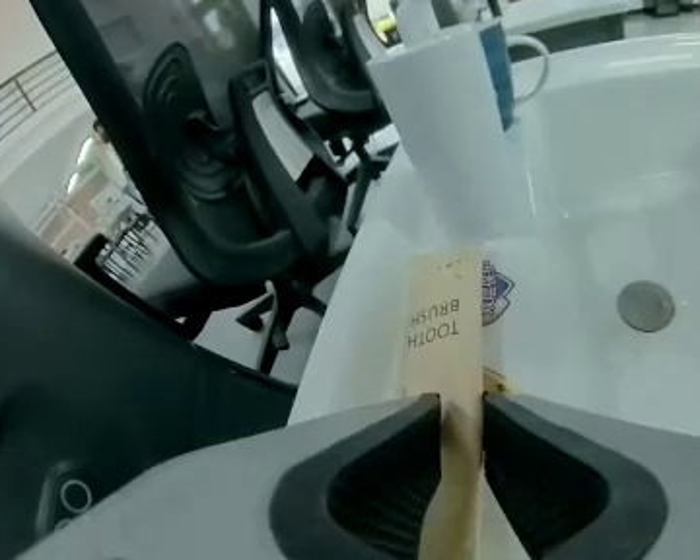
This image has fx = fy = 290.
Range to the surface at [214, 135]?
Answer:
47.2 cm.
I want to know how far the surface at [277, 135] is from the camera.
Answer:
51.6 cm.
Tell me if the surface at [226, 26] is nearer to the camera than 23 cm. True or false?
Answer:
False.
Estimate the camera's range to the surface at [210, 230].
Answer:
49.3 cm.
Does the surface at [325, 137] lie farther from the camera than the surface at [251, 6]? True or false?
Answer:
True.
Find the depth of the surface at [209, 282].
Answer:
48.3 cm.
